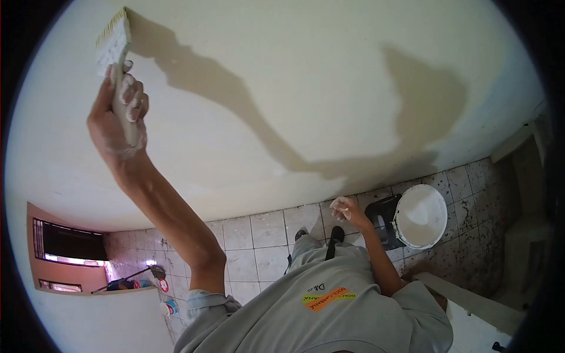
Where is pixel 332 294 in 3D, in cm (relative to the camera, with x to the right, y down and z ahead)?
(8.4, 18.6, 25.4)

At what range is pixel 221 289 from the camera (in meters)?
0.263

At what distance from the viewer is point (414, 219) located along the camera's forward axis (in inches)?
29.66

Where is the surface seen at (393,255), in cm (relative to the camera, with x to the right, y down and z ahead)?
(86.8, 56.4, 113.2)

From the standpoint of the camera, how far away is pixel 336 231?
1285 mm

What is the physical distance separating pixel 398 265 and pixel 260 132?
55.32 inches

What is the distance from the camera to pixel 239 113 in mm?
317

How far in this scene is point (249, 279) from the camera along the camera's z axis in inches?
56.09

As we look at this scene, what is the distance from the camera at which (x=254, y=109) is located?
1.048 ft

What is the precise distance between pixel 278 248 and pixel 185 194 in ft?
3.246

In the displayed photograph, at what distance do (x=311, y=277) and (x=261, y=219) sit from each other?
4.069ft

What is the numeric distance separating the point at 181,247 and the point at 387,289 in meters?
0.436

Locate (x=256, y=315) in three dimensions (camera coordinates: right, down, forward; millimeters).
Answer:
(-40, 204, 222)

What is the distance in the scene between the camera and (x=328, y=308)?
21.2cm

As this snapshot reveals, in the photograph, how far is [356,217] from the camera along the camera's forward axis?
17.59 inches

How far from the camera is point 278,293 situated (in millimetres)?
285

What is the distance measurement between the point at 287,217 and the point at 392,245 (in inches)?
33.67
